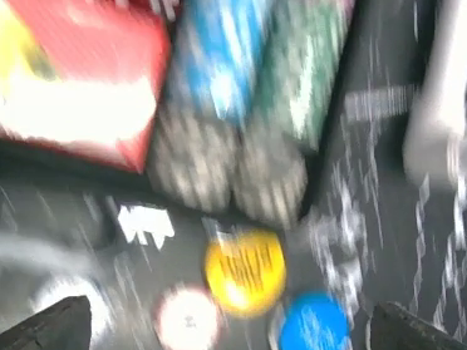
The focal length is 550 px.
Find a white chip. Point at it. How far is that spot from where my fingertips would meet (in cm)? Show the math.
Where the fingertips would meet: at (227, 310), depth: about 14.9 cm
White chip: at (188, 312), depth: about 31.1 cm
Forward = object depth - fingertip depth = 31.1 - 14.9 = 16.2 cm
Right of the fingertips: about -2.5 cm
Down from the fingertips: about 2.1 cm
Distance = sqrt(forward^2 + right^2 + down^2) = sqrt(16.2^2 + (-2.5)^2 + 2.1^2) = 16.5 cm
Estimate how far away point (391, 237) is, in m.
0.369
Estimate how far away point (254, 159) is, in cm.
27.5
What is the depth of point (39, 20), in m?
0.231
